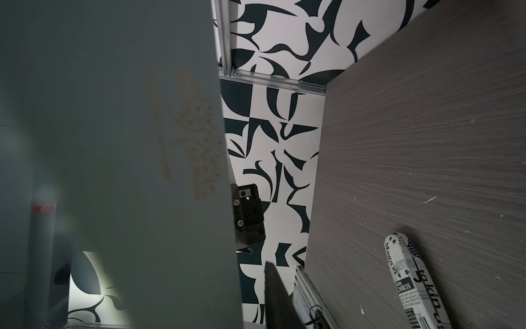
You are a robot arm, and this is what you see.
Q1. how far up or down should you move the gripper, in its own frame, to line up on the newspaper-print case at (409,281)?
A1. The gripper should go 0.195 meters down.

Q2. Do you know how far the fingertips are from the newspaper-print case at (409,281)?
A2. Around 0.338 meters, I'd say.

